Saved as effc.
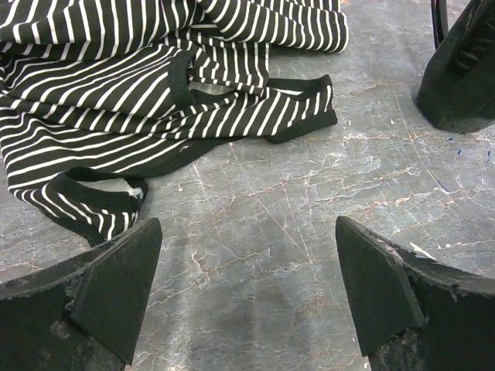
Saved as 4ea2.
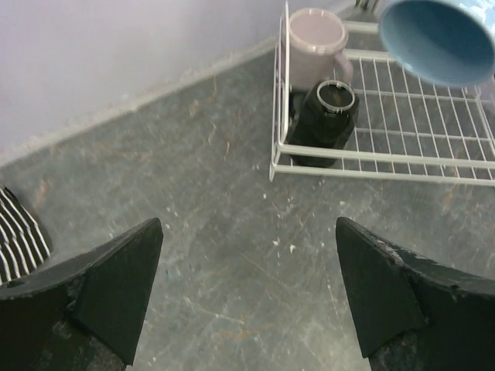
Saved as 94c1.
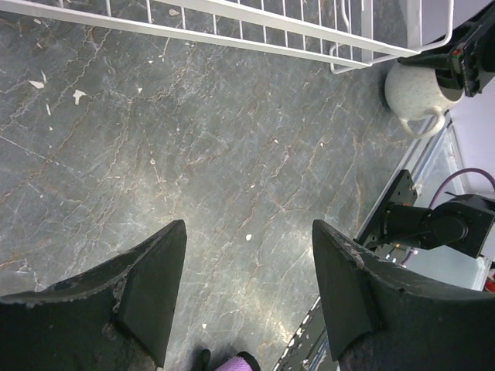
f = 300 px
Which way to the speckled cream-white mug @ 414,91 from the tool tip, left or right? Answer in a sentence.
That's right.
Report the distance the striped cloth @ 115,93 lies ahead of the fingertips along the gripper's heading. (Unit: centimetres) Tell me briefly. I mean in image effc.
About 8.9 cm along the axis.
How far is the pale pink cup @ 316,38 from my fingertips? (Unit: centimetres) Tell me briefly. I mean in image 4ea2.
About 39.5 cm straight-line.
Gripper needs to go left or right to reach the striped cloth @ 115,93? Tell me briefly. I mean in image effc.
Looks like left.
